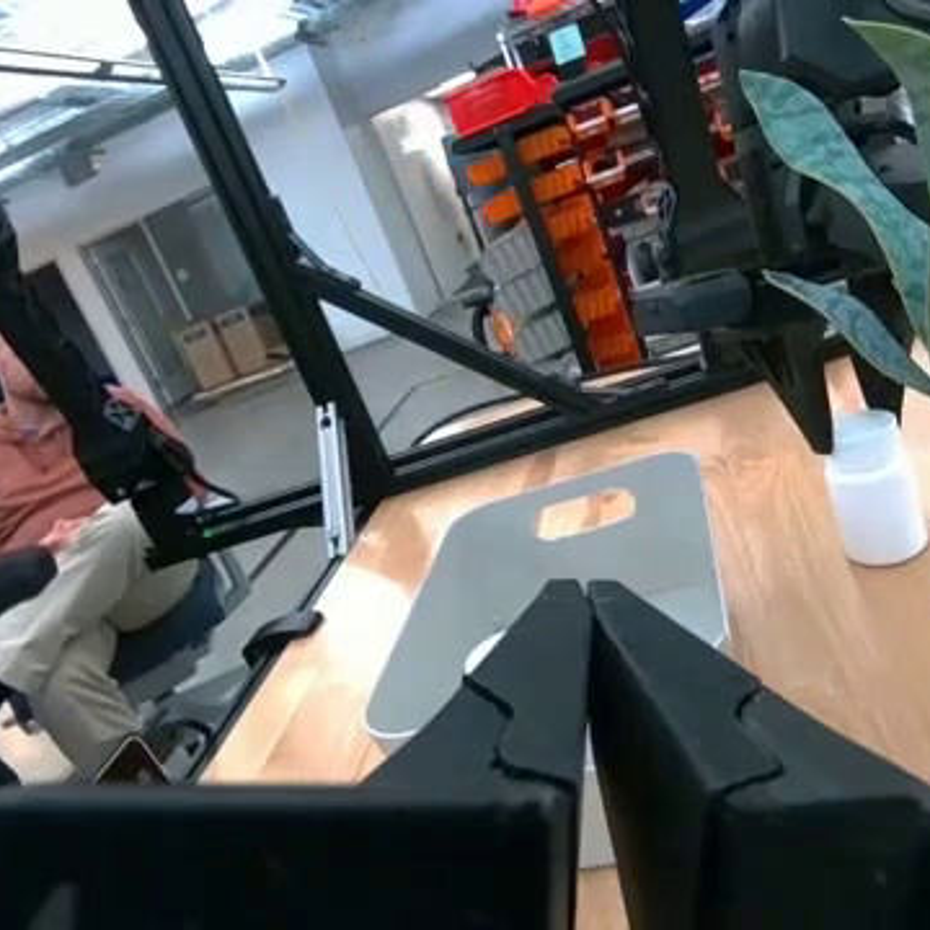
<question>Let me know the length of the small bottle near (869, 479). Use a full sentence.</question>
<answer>In the real world, the longest dimension of the small bottle near (869, 479) is about 78 mm.</answer>
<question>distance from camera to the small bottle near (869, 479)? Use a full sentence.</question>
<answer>From the lens, the small bottle near (869, 479) is about 406 mm away.</answer>
